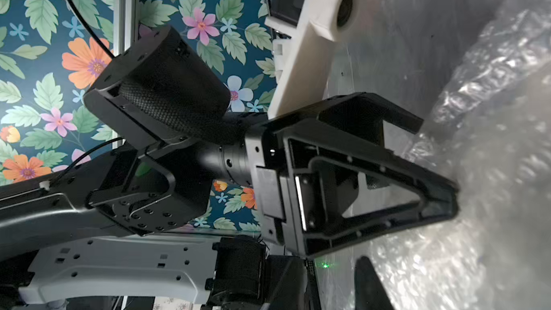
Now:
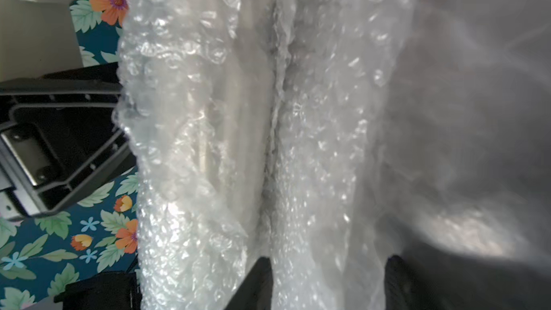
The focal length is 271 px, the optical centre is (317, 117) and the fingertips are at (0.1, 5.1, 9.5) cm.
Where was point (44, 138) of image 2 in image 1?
[321, 186]
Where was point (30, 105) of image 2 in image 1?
[328, 159]
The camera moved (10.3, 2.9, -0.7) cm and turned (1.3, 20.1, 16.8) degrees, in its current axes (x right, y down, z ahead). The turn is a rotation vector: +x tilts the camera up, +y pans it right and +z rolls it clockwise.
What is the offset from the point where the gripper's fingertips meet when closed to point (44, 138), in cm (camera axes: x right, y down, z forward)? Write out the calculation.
Same point in image 1: (321, 186)
Lens distortion: small
With the camera's turn undone = (321, 186) rotated by (-1.3, -20.1, -16.8) degrees = (246, 206)
Parallax in x = 246 - 44 = 202 px
Pixels from centre = 246 - 317 = -71 px
Depth = (focal length * move right - pixels from centre * move ahead) / parallax = (271 * 10.3 - (-71) * (-0.7)) / 202 = (2791.3 - 49.7) / 202 = 2741.6 / 202 = 13.6 cm
Right of the camera = (x - centre x) * depth / focal length = (44 - 317) * 13.6 / 271 = -13.7 cm
Down from the camera = (y - centre y) * depth / focal length = (138 - 117) * 13.6 / 271 = 1.1 cm
Offset = (right, down, depth) - fingertips = (-13.7, 1.1, 13.6) - (0.1, 5.1, 9.5) = (-13.8, -4.0, 4.1) cm
Between the fingers? no
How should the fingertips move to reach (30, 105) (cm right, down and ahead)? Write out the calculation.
Same point in image 1: (328, 159)
Lens distortion: small
With the camera's turn undone = (328, 159) rotated by (-1.3, -20.1, -16.8) degrees = (245, 176)
Parallax in x = 245 - 30 = 215 px
Pixels from centre = 245 - 317 = -72 px
Depth = (focal length * move right - pixels from centre * move ahead) / parallax = (271 * 10.3 - (-72) * (-0.7)) / 215 = (2791.3 - 50.4) / 215 = 2740.9 / 215 = 12.7 cm
Right of the camera: about -13.6 cm
Down from the camera: about -0.5 cm
Offset = (right, down, depth) - fingertips = (-13.6, -0.5, 12.7) - (0.1, 5.1, 9.5) = (-13.7, -5.6, 3.2) cm
Between the fingers? no
